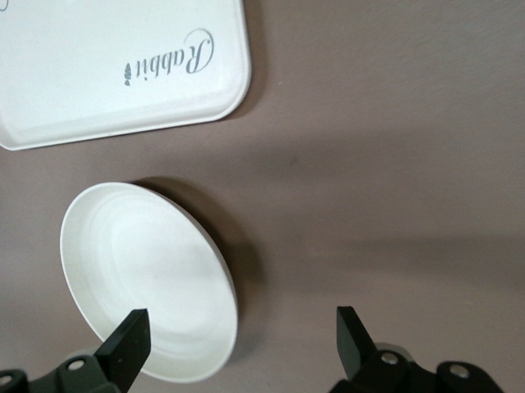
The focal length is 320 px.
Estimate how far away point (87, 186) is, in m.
0.308
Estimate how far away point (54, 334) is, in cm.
42.3
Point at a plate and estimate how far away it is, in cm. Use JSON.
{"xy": [135, 251], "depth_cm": 30.8}
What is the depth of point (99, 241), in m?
0.317
